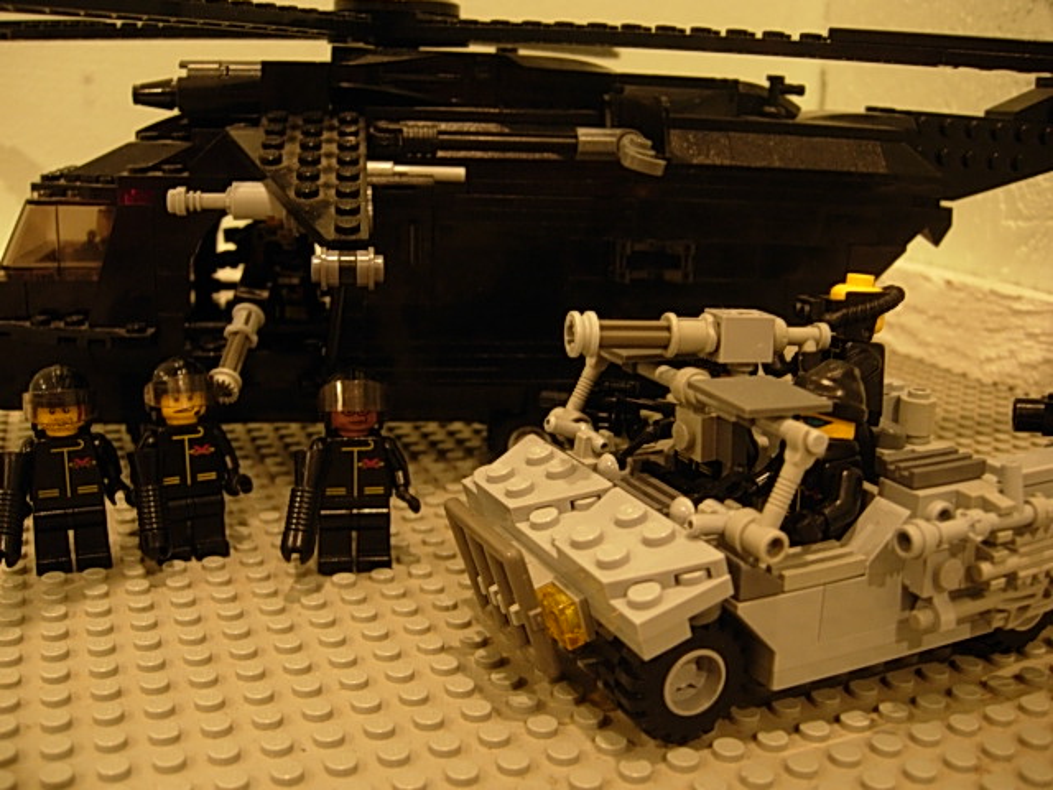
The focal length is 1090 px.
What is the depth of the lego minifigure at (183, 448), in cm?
23.2
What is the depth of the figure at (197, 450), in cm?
23.2
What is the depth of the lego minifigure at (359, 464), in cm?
23.3
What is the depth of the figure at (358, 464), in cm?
23.3
